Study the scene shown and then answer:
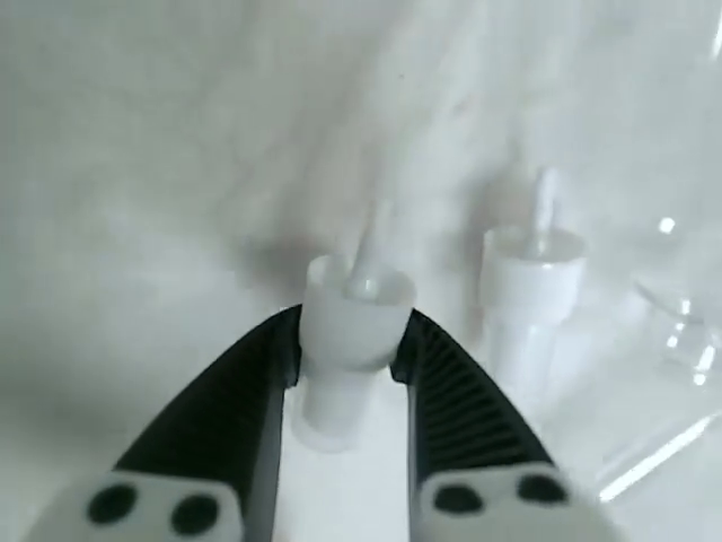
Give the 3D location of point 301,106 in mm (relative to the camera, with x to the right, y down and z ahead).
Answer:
(-16, -39, 120)

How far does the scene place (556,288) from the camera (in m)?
0.12

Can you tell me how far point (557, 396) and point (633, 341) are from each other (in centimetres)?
2.6

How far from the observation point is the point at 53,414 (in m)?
0.15

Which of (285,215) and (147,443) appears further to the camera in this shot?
(285,215)

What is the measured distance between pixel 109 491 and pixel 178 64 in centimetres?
9.0

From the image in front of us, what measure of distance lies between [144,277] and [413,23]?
0.09 m

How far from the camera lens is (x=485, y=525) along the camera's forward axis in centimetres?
7.1

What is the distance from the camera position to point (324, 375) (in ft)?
0.41

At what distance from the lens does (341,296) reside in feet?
0.38

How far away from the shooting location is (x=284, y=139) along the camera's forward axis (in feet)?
0.40

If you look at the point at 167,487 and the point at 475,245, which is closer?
the point at 167,487

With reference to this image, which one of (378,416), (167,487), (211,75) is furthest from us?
(378,416)

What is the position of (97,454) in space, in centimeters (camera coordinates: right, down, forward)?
(-8.4, 5.6, 15.6)

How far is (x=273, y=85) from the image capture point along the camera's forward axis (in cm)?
11.8

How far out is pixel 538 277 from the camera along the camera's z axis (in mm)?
123

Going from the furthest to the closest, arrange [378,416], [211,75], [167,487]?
[378,416], [211,75], [167,487]

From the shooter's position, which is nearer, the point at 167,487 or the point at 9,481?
the point at 167,487

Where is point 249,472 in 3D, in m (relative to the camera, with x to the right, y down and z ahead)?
(-0.020, 0.033, 0.083)

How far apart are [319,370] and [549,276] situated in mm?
60

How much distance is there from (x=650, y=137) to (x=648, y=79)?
13mm

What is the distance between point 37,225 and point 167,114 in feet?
0.15

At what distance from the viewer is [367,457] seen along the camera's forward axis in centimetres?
16.2
